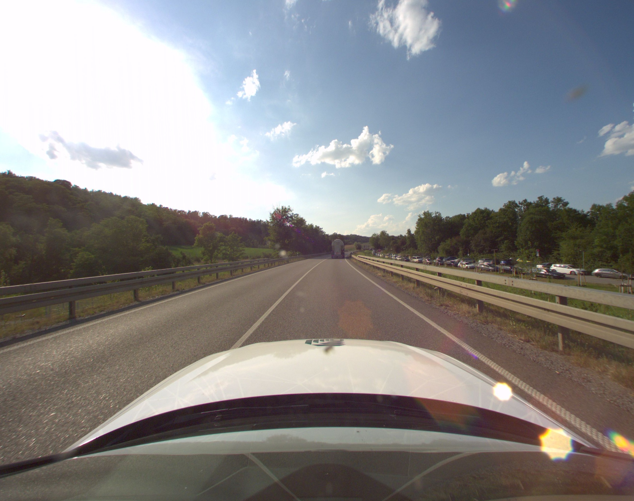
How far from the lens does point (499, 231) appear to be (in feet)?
245

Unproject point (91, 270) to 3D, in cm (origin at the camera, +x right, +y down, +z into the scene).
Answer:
(-6760, 614, 6976)

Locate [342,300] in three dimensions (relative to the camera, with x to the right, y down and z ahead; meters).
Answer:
(0.62, 1.50, 7.01)

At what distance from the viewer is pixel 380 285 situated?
32.9ft

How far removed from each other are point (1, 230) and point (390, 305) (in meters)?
121

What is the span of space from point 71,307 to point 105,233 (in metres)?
88.5

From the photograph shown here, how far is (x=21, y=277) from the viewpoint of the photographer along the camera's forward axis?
252ft

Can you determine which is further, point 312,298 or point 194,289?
point 194,289

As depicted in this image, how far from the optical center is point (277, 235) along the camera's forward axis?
55.8 metres

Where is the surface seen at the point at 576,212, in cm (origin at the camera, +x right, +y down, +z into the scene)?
(6688, -932, 6210)

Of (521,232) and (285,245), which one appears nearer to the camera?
(285,245)

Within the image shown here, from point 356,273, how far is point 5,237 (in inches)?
4531

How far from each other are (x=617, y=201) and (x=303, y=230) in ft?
204

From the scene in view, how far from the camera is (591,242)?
4185 centimetres

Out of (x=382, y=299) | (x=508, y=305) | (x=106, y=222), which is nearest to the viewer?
(x=508, y=305)

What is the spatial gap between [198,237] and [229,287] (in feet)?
260

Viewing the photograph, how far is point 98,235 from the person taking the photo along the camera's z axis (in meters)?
79.9

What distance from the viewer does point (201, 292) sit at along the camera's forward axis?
8.78 metres

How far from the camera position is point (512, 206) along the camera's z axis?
7658 centimetres

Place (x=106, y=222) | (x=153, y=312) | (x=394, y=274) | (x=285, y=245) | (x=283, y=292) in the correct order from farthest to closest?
(x=106, y=222), (x=285, y=245), (x=394, y=274), (x=283, y=292), (x=153, y=312)

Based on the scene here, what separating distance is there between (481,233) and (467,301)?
283 feet

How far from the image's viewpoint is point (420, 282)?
9.72 meters
